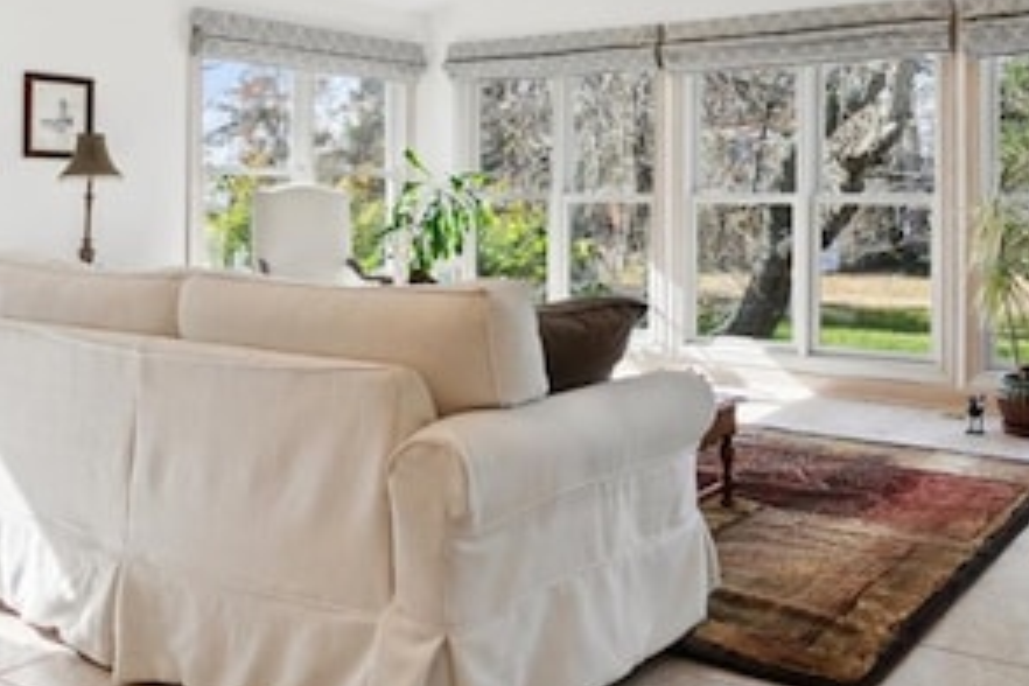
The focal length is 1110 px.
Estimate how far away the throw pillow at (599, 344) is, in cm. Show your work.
Opposite edges: (537, 316), (646, 316)
True size: about 24.4 cm
Size in pixels = 646 - 537 = 109 px
Depth = focal length * true size / size in pixels = 1110 * 24.4 / 109 = 248.5 cm
